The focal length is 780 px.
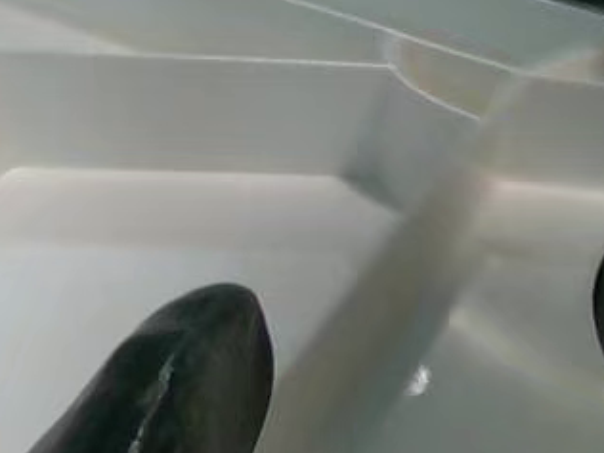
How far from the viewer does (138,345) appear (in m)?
0.075

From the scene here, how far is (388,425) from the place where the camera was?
13.8 centimetres

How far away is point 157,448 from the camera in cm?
6.8

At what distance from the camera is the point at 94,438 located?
64 mm

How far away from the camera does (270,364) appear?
0.104 meters

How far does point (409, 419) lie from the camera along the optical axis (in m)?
0.140

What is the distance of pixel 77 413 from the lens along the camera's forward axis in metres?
0.068

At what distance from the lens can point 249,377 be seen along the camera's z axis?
0.306 ft

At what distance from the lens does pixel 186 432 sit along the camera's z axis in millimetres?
72
